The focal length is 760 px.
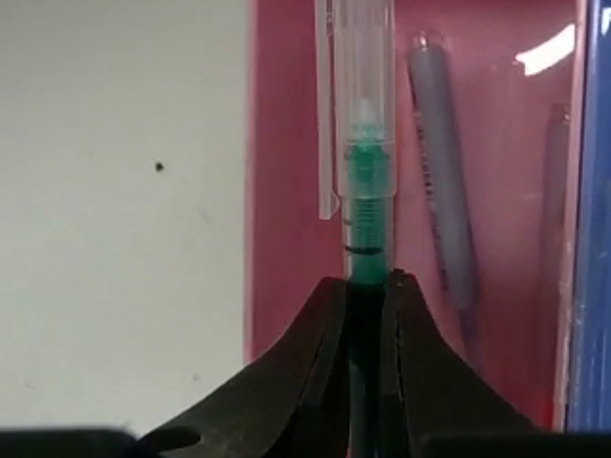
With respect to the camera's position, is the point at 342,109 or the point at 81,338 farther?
the point at 81,338

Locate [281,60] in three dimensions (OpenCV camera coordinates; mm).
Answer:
(-5, -40, 178)

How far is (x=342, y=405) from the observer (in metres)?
0.085

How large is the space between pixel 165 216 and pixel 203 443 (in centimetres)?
20.3

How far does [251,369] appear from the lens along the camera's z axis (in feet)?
0.328

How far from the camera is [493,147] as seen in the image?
0.700 ft

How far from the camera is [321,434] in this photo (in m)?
0.076

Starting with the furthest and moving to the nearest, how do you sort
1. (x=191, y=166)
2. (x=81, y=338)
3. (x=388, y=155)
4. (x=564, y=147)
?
(x=81, y=338) → (x=191, y=166) → (x=564, y=147) → (x=388, y=155)

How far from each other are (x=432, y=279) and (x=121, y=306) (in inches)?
4.66

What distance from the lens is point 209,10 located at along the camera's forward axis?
0.253 meters

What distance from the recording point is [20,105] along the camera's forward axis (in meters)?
0.291

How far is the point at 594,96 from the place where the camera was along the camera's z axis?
139 mm

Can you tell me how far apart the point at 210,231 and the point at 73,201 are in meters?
0.058

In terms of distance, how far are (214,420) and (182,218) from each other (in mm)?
189

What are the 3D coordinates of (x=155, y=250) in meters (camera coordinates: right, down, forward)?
(-0.052, 0.007, 0.273)

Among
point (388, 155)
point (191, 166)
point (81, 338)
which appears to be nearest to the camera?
point (388, 155)

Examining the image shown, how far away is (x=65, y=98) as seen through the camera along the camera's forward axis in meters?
0.282

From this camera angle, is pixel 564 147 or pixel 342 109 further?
pixel 564 147

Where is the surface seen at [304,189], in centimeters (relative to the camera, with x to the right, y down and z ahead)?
(0.0, -1.0, 19.6)

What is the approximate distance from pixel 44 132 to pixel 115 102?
0.109 ft

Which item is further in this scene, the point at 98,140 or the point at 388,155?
the point at 98,140

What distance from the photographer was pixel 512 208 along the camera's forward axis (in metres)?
0.213

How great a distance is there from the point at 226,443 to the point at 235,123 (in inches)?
7.47
